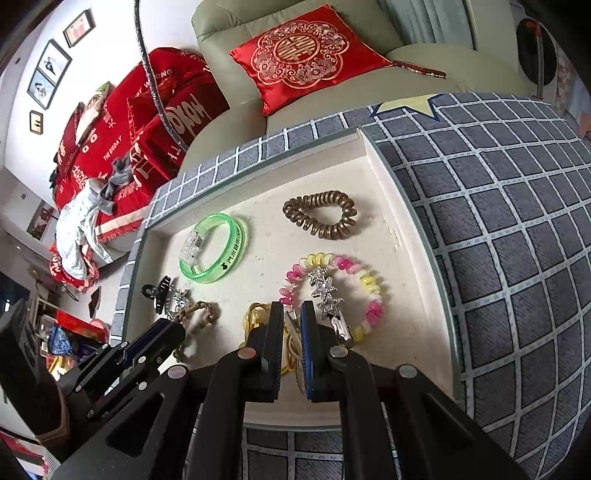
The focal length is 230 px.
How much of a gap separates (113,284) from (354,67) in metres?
2.195

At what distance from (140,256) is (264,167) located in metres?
0.196

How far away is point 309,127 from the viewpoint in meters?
0.265

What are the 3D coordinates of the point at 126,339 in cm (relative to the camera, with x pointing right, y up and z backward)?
(-18.5, -10.0, -19.6)

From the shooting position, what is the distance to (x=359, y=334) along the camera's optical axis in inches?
5.02

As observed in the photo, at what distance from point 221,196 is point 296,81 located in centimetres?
51.9

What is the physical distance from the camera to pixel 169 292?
9.11 inches

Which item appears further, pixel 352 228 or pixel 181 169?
pixel 181 169

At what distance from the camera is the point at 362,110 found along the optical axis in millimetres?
238

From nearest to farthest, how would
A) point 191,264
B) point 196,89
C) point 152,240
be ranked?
point 191,264 < point 152,240 < point 196,89

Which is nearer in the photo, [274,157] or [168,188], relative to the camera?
[274,157]

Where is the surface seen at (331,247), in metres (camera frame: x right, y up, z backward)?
(0.032, 0.003, -0.169)

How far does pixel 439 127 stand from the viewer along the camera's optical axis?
0.580ft

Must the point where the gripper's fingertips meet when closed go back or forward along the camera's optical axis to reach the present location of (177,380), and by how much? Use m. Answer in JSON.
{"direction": "back", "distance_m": 0.069}

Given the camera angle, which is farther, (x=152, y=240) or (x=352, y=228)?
(x=152, y=240)

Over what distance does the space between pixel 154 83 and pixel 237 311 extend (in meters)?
0.671

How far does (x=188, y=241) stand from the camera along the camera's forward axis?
0.229 m

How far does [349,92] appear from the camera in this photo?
1.433ft

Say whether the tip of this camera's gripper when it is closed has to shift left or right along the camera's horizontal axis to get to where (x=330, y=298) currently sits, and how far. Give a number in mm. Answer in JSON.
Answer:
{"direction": "right", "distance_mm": 25}

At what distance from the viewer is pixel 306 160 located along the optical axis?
0.662 ft

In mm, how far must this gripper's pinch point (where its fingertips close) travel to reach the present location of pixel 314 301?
29

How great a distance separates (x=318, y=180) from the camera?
20.7 cm

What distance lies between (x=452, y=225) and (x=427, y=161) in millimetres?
70

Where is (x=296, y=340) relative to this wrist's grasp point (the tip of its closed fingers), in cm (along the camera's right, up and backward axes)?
(0.4, -2.2, -1.2)

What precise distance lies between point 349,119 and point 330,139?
9.2 cm

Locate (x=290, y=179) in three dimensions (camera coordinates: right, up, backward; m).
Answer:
(0.001, 0.073, -0.219)

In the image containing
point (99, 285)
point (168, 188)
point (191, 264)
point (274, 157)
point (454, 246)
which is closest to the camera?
point (454, 246)
